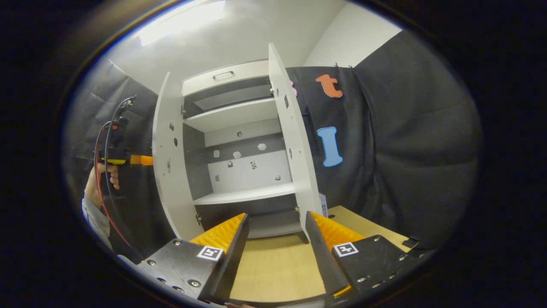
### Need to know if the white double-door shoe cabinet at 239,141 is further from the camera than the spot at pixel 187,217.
Yes

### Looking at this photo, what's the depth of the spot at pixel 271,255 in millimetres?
329 mm

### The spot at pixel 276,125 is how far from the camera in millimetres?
485 mm

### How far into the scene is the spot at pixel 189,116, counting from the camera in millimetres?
348 mm

